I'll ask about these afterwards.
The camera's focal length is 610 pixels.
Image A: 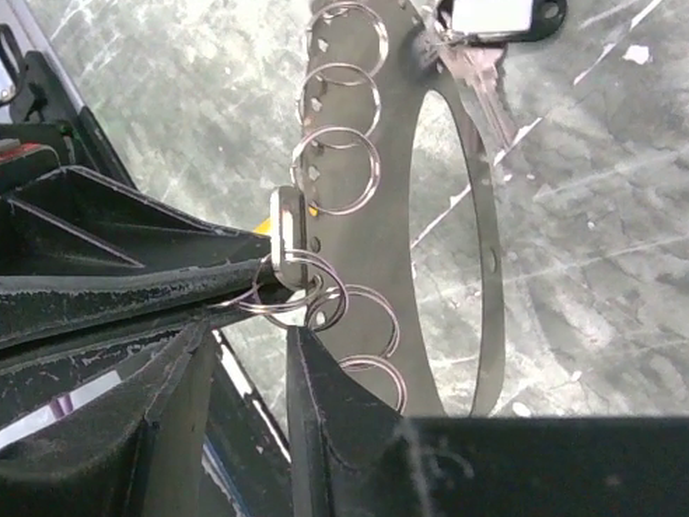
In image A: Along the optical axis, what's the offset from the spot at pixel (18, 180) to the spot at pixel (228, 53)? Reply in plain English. The spot at pixel (228, 53) sits 174 mm further back.
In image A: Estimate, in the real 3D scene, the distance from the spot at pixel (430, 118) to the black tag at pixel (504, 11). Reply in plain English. 51 mm or so.
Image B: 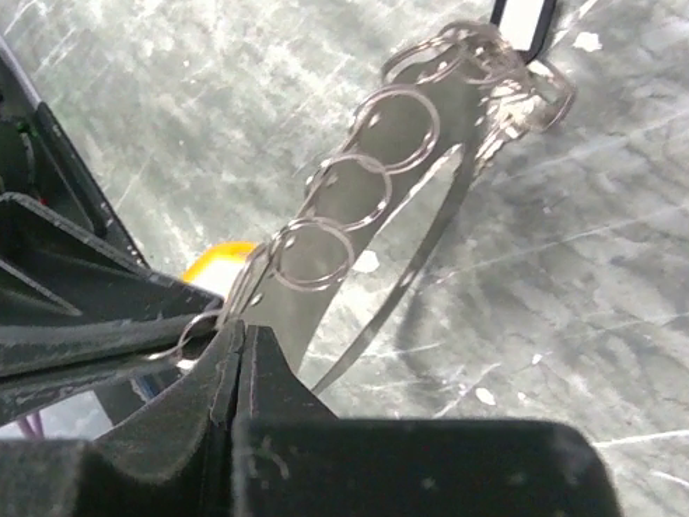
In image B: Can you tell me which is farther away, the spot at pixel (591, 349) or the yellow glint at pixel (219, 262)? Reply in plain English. The spot at pixel (591, 349) lies farther out.
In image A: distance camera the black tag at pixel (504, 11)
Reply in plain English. Somewhere near 239 mm.
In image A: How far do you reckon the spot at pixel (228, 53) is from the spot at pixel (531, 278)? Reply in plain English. 206 mm or so.
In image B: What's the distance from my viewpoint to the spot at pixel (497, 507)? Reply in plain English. It's roughly 32 mm from the lens.
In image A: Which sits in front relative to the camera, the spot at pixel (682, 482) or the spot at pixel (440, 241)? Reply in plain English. The spot at pixel (682, 482) is closer.
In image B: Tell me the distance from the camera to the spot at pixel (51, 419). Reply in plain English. It's roughly 465 mm from the lens.
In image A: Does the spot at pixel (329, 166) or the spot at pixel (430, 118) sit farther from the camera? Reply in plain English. The more distant is the spot at pixel (430, 118).
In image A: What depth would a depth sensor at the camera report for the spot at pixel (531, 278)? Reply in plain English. Depth: 252 mm.
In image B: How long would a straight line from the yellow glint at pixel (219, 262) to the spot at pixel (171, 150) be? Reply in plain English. My estimate is 185 mm.
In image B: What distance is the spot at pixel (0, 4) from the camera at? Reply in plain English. I'd estimate 438 mm.
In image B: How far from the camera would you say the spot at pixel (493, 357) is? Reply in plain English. 259 mm, roughly.
